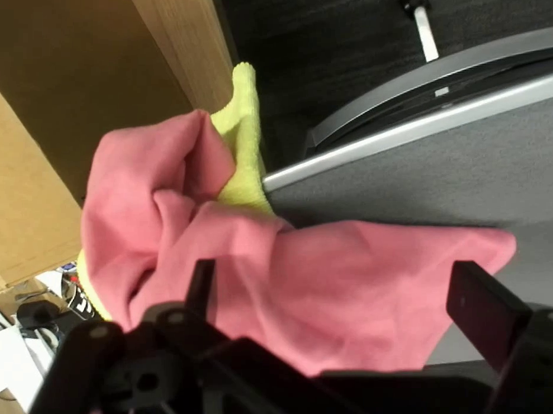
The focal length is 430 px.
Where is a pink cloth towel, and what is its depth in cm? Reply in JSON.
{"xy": [330, 290], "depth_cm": 17.5}
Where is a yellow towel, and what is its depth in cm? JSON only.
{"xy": [235, 120], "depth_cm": 26.3}
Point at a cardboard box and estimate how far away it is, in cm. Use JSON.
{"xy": [49, 75], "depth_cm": 39.4}
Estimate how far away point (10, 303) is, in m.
0.947
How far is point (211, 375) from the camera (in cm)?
9.1
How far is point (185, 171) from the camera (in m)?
0.215
